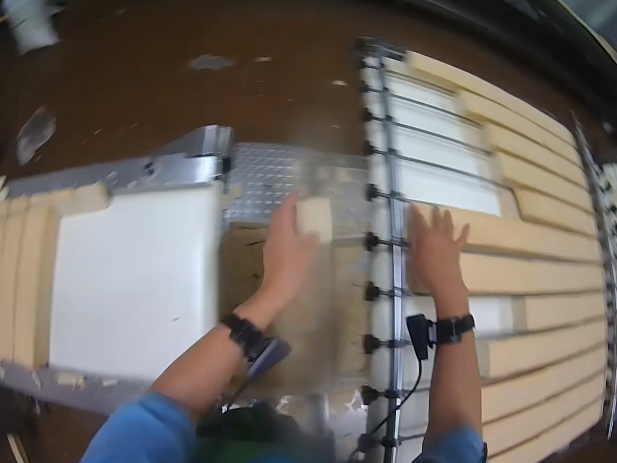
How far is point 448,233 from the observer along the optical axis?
0.517 m

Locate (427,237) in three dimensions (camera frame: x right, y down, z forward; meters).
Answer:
(0.198, 0.008, 0.503)

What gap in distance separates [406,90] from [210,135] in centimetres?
50.7

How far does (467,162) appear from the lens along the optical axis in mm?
735

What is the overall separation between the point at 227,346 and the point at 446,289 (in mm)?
315

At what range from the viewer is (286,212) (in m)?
0.481

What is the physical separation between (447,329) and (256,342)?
10.63 inches

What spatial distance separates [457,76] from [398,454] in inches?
37.82

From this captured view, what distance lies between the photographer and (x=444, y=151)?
0.724 m

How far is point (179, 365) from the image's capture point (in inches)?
13.90

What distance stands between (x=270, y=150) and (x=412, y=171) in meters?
1.072

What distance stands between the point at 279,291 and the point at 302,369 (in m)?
0.868

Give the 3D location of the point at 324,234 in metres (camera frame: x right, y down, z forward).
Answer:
(0.026, 0.005, 0.528)

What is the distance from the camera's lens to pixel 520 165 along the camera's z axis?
75.3 cm

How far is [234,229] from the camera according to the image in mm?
1209

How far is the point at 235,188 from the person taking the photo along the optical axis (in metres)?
1.568

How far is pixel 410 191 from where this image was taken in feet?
2.078

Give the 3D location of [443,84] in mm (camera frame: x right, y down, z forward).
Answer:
(375, -416, 768)
